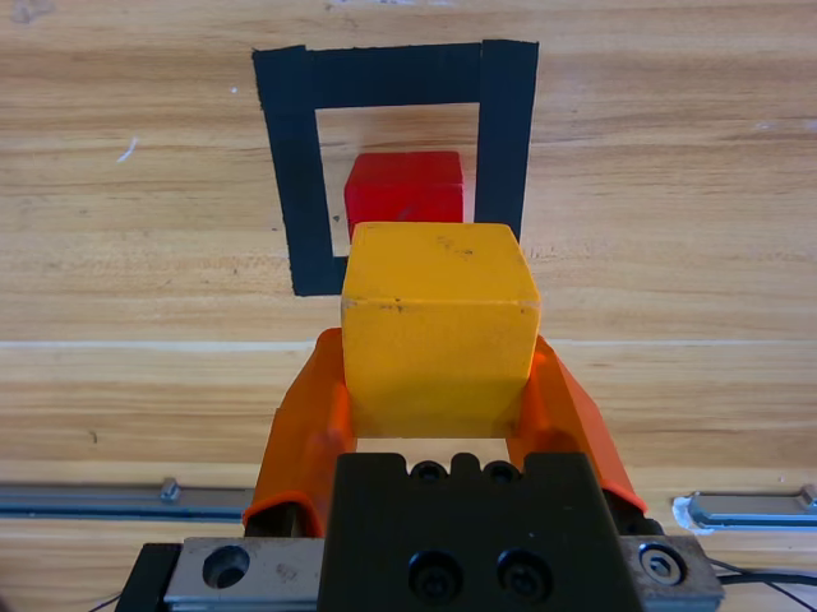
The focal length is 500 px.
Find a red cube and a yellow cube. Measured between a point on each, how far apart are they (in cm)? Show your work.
Red cube: at (389, 185), depth: about 16.2 cm
Yellow cube: at (441, 306), depth: about 10.7 cm
Gap across the image: about 4.2 cm
Depth gap = 16.2 - 10.7 = 5.5 cm
Distance = sqrt(gap across the image^2 + depth gap^2) = sqrt(4.2^2 + 5.5^2) = 6.9 cm
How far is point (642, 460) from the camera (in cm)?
28.8
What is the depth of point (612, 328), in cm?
23.9
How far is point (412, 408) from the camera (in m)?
0.121
